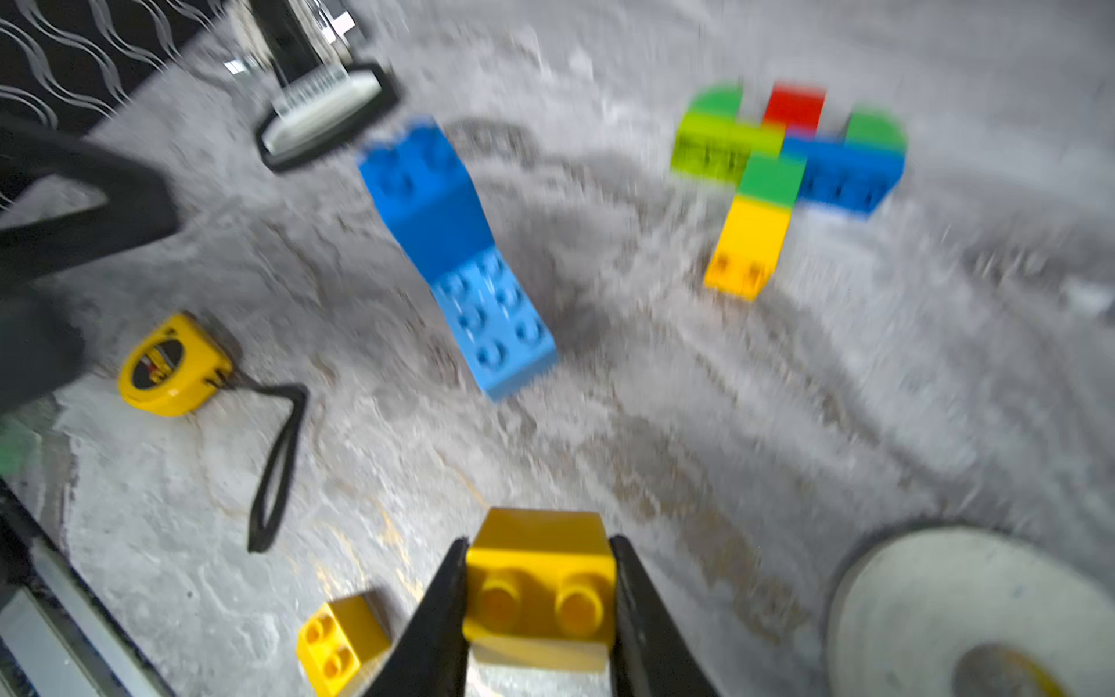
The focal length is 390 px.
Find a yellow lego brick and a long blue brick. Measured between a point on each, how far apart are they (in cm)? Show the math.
Yellow lego brick: at (342, 640), depth ≈ 17.8 cm
Long blue brick: at (505, 340), depth ≈ 14.6 cm
Gap in the image plane ≈ 14.9 cm
Depth gap = 17.8 - 14.6 = 3.2 cm
Distance = sqrt(gap in the image plane^2 + depth gap^2) = sqrt(14.9^2 + 3.2^2) = 15.2 cm
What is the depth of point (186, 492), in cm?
24.5
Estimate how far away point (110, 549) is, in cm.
23.8
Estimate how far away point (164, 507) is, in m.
0.243
